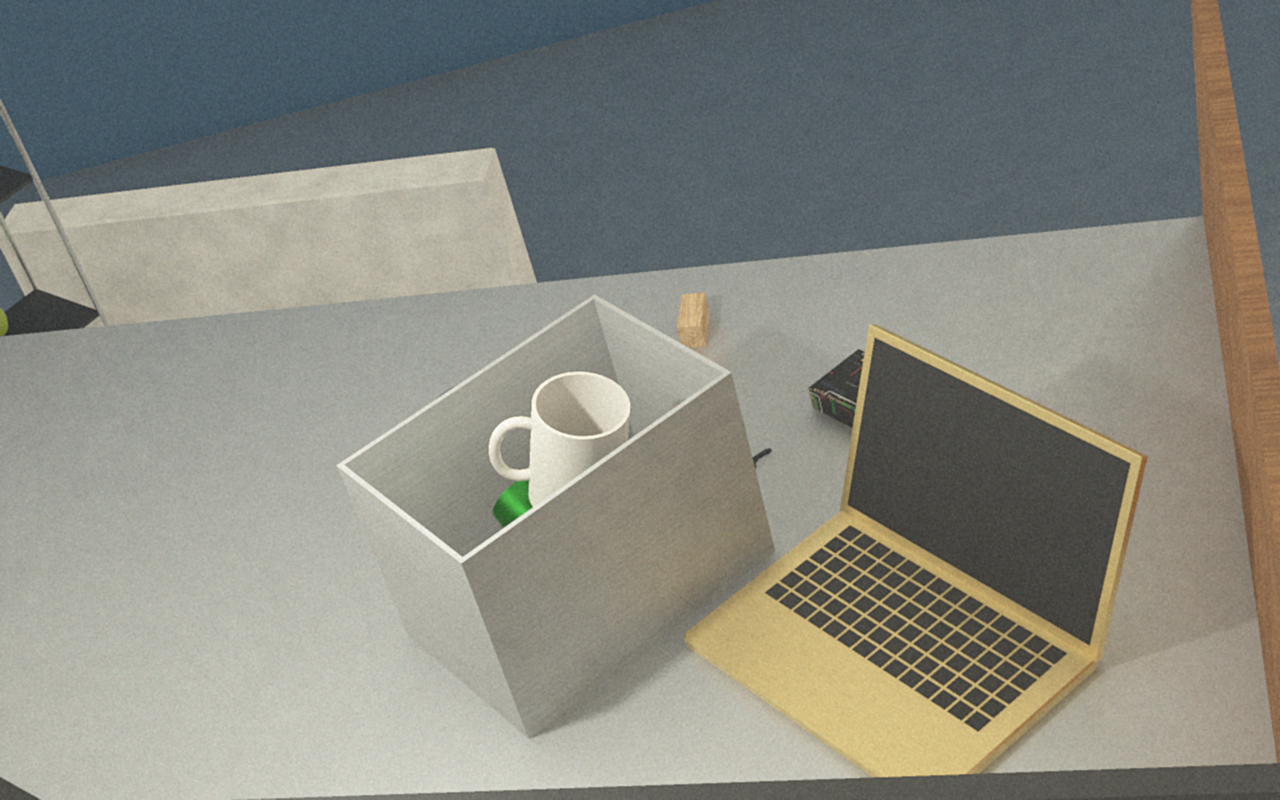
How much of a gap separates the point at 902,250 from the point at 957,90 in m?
1.724

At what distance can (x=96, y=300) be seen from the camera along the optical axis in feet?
9.670

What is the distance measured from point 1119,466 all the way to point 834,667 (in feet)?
1.007

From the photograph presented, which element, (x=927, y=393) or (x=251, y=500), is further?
(x=251, y=500)

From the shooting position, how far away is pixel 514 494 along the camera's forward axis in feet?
5.896

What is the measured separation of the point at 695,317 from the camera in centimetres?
214.6

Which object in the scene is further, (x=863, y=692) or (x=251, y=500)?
(x=251, y=500)

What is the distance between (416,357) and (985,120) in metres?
1.804

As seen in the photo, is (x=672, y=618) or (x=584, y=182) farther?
(x=584, y=182)

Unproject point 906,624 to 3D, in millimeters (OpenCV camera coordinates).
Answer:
(235, 198, 1755)

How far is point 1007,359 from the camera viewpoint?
2023 mm

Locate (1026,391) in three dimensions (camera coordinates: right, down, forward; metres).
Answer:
(0.385, -0.008, 1.978)

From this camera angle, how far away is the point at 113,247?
3109 mm

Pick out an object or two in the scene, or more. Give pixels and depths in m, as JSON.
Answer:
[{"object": "laptop", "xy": [939, 573], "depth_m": 1.794}, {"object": "block", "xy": [693, 320], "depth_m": 2.142}]

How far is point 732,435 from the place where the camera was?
5.838 feet

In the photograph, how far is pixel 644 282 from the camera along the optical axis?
2.270m

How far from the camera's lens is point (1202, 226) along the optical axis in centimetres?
212.1

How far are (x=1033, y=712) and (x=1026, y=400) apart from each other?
261 millimetres
